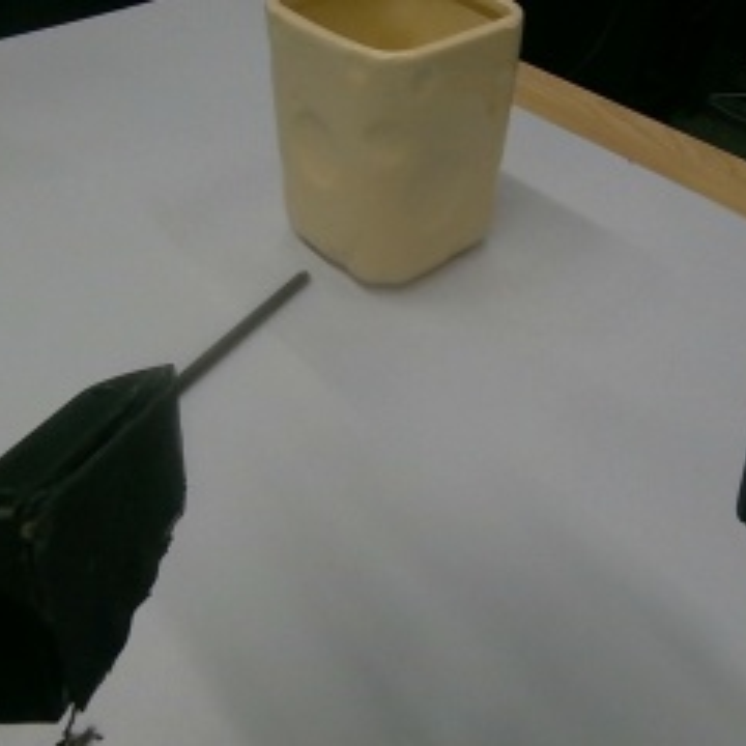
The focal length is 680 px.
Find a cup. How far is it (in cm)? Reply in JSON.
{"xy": [390, 132], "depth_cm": 24.8}
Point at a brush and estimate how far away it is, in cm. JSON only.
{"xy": [240, 331], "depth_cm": 29.2}
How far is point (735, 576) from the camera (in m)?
0.222
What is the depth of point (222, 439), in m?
0.254
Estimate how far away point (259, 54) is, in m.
0.483
